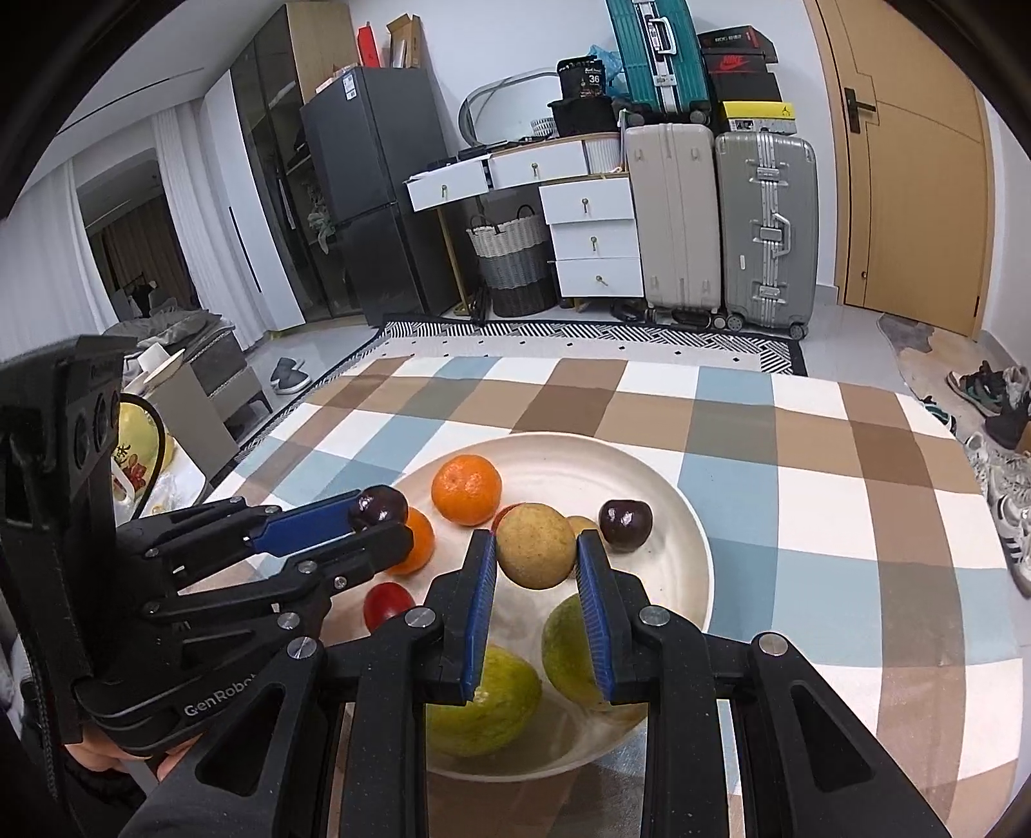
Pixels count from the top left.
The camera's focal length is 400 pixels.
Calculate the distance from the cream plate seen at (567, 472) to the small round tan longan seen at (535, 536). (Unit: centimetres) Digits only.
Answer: 14.6
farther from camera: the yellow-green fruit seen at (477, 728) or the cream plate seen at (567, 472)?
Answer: cream plate
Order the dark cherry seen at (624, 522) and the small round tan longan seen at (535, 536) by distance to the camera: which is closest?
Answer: small round tan longan
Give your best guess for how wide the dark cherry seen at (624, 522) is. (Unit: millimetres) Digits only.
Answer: 29
